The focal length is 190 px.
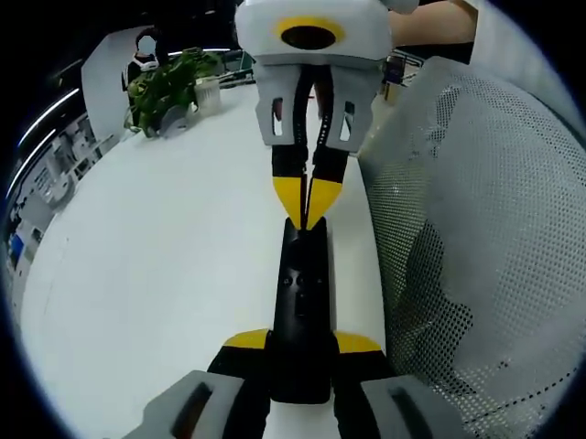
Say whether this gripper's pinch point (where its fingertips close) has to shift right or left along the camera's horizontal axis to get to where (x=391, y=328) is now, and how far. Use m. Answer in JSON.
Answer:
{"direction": "right", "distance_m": 0.076}

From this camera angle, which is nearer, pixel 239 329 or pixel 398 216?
pixel 239 329

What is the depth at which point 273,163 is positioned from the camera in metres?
0.127

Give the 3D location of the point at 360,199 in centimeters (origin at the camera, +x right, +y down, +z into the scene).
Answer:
(6.5, -4.0, 21.0)

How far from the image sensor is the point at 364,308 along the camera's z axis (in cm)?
13.4

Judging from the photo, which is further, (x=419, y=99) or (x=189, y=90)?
(x=189, y=90)

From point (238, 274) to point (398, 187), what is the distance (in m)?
0.183

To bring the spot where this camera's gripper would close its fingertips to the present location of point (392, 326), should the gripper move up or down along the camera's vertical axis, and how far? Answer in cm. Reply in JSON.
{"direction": "down", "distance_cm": 2.5}

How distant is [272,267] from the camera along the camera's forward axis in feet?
0.521

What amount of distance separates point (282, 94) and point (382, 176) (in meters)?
0.164

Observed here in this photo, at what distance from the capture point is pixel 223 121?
0.433 metres

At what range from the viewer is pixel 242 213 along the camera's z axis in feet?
0.654

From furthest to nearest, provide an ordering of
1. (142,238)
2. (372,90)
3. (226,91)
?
(226,91) → (142,238) → (372,90)

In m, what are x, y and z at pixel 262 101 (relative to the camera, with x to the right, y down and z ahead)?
(-0.027, -0.089, 0.105)

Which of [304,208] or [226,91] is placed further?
[226,91]

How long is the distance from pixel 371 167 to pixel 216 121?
461mm

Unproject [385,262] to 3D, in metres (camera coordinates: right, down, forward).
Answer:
(0.082, 0.027, 0.176)

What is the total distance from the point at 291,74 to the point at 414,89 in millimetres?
163

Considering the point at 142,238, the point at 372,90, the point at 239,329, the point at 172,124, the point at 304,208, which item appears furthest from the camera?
the point at 172,124

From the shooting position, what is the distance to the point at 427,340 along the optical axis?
4.35 inches

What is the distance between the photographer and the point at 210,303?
0.448ft

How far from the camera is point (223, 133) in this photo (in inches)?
14.26

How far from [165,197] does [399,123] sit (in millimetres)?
332

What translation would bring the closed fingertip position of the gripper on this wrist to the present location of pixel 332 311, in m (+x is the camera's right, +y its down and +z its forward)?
(0.025, 0.006, 0.010)

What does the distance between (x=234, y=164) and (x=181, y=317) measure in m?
0.227

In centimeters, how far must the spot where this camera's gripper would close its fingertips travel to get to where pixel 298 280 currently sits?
2.1

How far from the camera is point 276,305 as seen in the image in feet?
0.430
